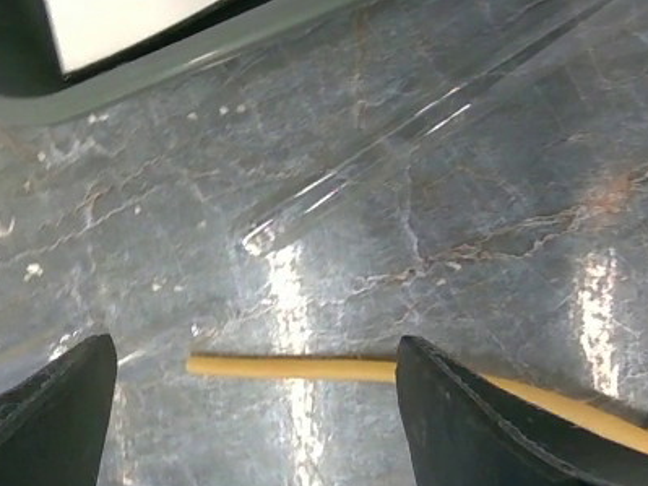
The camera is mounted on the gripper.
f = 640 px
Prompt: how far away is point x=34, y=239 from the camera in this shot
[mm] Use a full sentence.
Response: The distance between the lens and point x=34, y=239 is 274 mm.

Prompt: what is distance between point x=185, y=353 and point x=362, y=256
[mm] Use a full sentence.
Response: The actual distance between point x=185, y=353 and point x=362, y=256 is close to 86 mm.

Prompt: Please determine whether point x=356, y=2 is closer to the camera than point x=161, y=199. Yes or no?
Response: Yes.

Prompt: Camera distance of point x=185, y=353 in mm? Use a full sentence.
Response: Judging by eye, point x=185, y=353 is 258 mm from the camera.

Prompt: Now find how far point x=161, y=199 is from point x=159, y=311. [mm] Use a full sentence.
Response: Taking depth into account, point x=159, y=311 and point x=161, y=199 are 47 mm apart.

